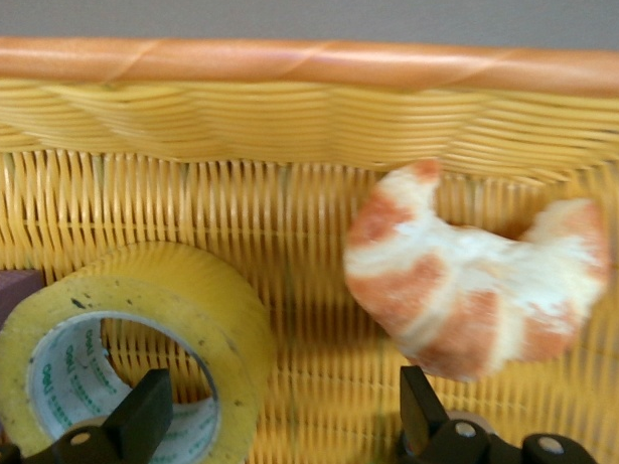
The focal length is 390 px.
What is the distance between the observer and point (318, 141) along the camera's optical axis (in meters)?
0.145

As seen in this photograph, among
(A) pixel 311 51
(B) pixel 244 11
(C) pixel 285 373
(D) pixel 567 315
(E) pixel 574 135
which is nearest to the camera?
(A) pixel 311 51

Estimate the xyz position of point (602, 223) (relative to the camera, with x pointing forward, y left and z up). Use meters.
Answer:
(0.152, -0.116, 0.003)

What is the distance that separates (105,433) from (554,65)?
0.503 ft

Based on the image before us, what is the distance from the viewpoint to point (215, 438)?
0.168 m

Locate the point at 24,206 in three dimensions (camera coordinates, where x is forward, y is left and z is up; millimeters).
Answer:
(190, 139, 12)

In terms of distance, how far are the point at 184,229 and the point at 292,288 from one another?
0.196ft

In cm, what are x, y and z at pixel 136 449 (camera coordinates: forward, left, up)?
(12.0, 5.3, -6.7)

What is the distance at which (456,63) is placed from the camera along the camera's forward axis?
0.309 ft

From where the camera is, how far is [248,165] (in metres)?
0.178

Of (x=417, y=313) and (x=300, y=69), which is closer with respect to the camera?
(x=300, y=69)

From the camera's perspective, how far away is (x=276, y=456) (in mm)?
218

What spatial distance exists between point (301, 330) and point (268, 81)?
131 millimetres

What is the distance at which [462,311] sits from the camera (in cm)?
14.3

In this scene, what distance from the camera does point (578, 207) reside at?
156mm

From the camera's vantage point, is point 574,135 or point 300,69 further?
point 574,135

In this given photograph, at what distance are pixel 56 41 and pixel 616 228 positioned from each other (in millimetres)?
198

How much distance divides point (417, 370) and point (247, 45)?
120 millimetres

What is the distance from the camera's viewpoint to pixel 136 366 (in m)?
0.210

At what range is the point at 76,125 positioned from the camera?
0.143 metres

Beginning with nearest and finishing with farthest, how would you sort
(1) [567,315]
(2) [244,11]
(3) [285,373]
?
1. (1) [567,315]
2. (2) [244,11]
3. (3) [285,373]

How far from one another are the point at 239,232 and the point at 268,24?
0.093 metres
